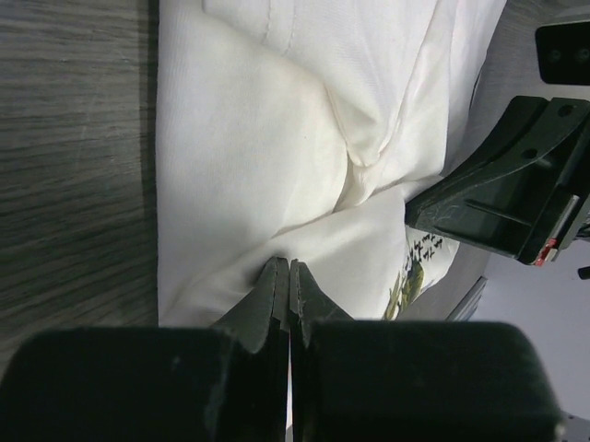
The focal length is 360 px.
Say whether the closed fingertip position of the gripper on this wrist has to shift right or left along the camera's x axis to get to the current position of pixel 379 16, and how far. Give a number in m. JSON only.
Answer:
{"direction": "right", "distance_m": 0.033}

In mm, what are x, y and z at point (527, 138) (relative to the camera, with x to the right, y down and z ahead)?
(143, -52, 221)

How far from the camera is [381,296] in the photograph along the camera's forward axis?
188mm

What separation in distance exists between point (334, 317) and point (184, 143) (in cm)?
6.4

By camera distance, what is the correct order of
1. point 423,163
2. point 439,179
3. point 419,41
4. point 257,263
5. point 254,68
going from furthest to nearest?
1. point 439,179
2. point 423,163
3. point 419,41
4. point 257,263
5. point 254,68

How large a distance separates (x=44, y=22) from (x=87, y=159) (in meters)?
0.030

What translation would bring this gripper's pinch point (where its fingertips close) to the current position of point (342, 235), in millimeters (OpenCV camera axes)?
(24, -13, 15)

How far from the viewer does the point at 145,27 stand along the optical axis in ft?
0.294

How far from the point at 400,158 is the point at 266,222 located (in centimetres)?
9.3

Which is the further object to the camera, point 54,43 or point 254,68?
point 254,68

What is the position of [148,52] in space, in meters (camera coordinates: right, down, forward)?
(-0.038, -0.044, 0.092)

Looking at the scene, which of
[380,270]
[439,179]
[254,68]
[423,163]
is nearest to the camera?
[254,68]

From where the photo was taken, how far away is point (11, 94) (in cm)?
7.5

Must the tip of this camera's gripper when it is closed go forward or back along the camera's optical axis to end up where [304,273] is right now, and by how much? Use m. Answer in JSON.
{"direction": "back", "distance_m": 0.028}

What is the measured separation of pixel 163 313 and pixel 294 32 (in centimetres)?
9.7

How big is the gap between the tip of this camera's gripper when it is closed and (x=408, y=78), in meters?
0.098

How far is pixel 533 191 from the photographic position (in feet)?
0.742

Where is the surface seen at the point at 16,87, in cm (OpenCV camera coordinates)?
(-5.8, -2.8, 7.5)

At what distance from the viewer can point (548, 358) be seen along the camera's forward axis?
2.368 feet

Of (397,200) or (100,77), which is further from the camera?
(397,200)

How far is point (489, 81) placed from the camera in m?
0.307

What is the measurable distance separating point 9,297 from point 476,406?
0.103 metres

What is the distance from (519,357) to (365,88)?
0.107 meters

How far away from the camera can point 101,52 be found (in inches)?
3.32

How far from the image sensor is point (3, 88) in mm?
73

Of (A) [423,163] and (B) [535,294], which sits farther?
(B) [535,294]

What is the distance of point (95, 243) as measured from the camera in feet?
0.325
